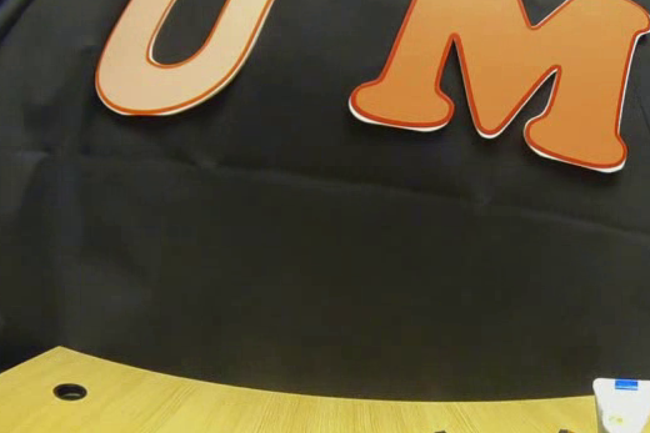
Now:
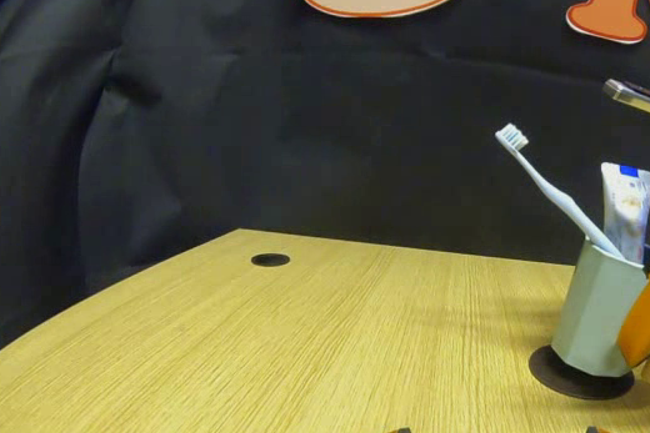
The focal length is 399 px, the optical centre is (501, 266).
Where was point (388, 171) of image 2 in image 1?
[168, 297]
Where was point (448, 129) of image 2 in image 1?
[223, 251]
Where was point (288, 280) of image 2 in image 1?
[79, 418]
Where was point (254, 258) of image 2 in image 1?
[56, 389]
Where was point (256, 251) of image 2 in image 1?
[60, 380]
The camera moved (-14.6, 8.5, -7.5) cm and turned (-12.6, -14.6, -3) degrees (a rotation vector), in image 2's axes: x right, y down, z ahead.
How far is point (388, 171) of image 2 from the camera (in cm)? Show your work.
Same point in image 1: (168, 297)
Lens distortion: too large to triangulate
Depth by eye ~ 52.9 cm
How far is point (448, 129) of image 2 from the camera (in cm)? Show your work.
Same point in image 1: (223, 251)
Lens distortion: too large to triangulate
Depth by eye ~ 50.8 cm
